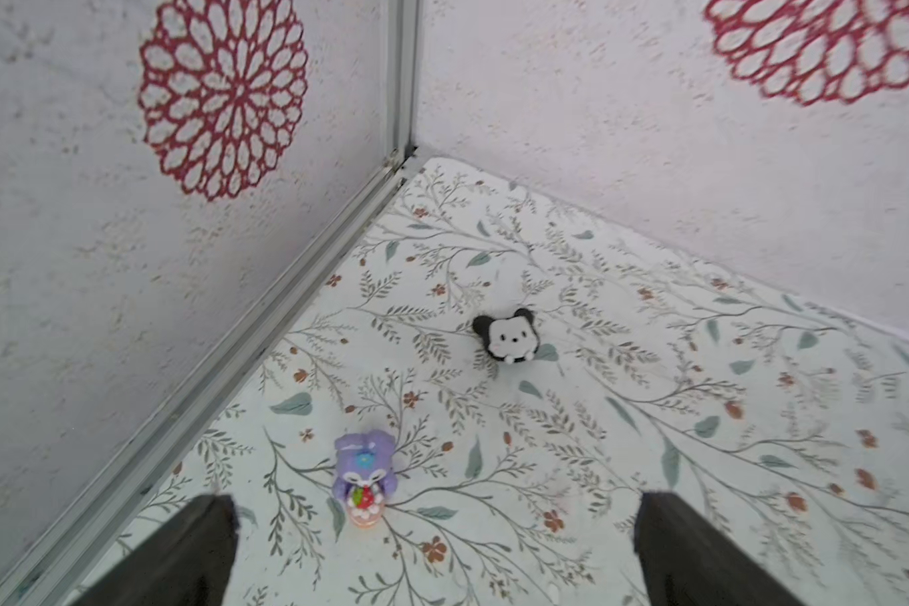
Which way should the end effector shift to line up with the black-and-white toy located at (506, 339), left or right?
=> To reach the black-and-white toy located at (506, 339), the hand has to go right.
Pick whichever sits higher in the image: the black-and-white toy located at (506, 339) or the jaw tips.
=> The black-and-white toy located at (506, 339) is higher in the image.
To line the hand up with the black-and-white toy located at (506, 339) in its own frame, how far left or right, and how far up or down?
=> In the end effector's frame, pointing the fingers straight at the black-and-white toy located at (506, 339) calls for a shift of 5.4 centimetres to the right and 15.2 centimetres down.
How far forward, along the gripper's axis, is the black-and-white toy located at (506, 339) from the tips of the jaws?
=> Projected onto the approach axis, the distance from the fingertips to the black-and-white toy located at (506, 339) comes to 27.1 centimetres.
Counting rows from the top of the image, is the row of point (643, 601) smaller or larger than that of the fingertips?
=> The row number is larger for point (643, 601).
